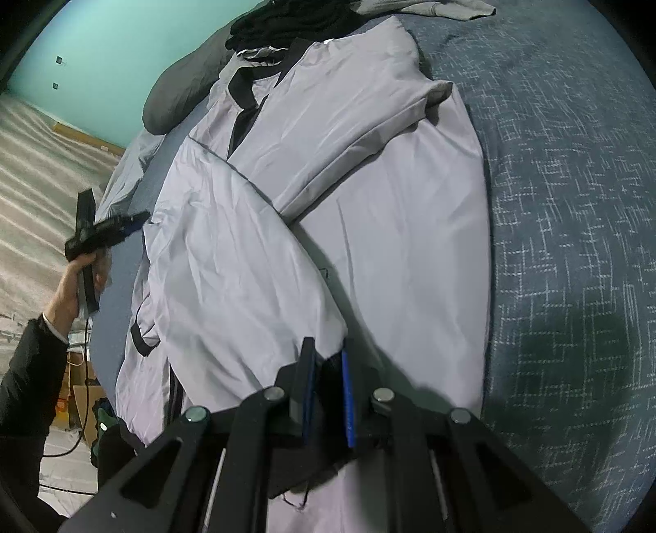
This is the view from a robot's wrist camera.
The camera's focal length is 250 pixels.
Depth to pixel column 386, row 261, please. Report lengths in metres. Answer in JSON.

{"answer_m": 0.121}

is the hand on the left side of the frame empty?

No, it's holding a black device.

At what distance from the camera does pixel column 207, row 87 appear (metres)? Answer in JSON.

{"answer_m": 0.631}

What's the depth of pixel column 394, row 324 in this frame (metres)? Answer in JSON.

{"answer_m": 0.110}

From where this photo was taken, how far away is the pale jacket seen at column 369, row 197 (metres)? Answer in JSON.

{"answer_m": 0.137}

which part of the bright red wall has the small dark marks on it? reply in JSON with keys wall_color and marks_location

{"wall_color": "pale turquoise, not bright red", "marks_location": "left part of the visible wall, near the curtain"}

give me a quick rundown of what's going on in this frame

A light grey garment with dark trim is spread over a bed with a blue-grey patterned cover, and a black gripper is reaching in from the bottom. On the left, a person in a dark sleeve is holding a black device with a cable running below it. A turquoise wall, a pale curtain and some more dark and grey fabric are in the background.

